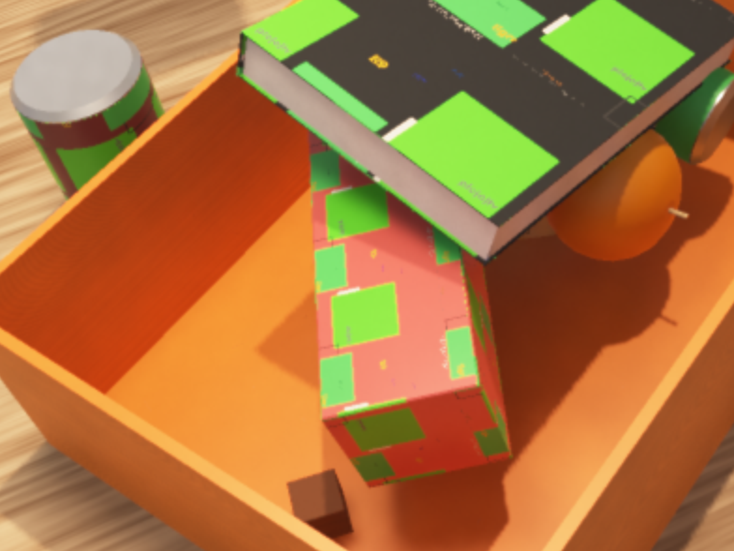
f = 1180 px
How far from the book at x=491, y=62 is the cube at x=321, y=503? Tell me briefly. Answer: 222 millimeters
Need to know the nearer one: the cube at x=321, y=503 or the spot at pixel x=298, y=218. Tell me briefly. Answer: That would be the cube at x=321, y=503.
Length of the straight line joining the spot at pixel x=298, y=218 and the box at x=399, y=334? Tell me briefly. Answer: Approximately 218 millimeters.
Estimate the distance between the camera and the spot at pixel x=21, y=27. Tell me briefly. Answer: Close to 885 millimeters.
